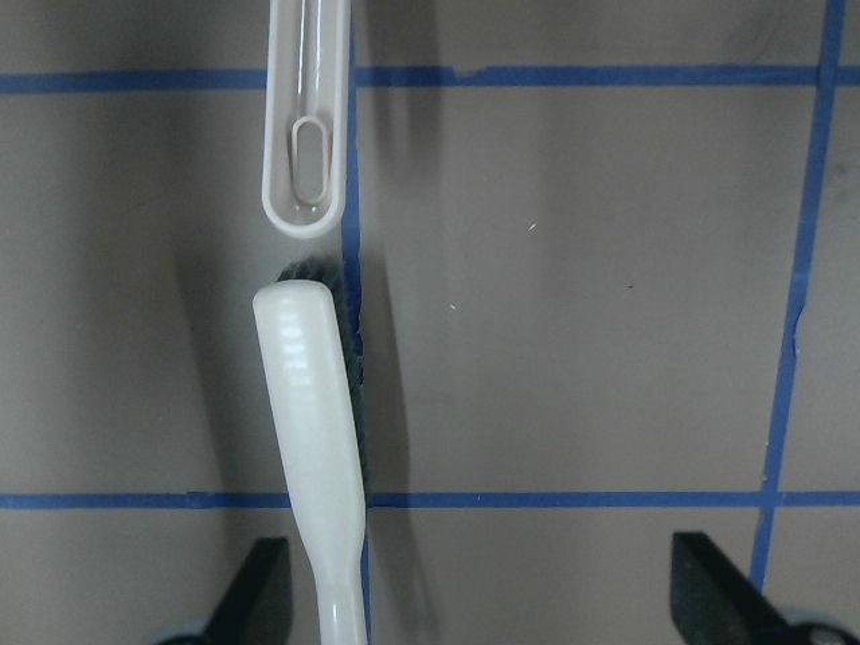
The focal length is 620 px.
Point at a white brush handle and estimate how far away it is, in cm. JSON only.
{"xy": [293, 309], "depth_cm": 28.2}
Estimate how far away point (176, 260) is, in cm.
33.4
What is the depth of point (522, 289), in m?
0.339
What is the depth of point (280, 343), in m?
0.285
